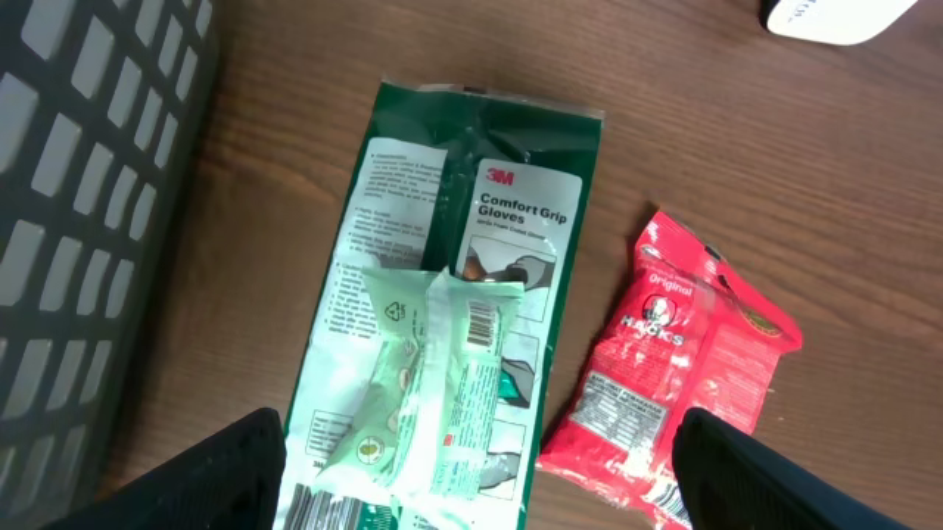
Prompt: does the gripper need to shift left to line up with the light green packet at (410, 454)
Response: yes

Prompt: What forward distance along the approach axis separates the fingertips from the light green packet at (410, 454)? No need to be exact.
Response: roughly 3 in

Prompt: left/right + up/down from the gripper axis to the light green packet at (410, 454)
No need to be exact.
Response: 1 in left and 4 in down

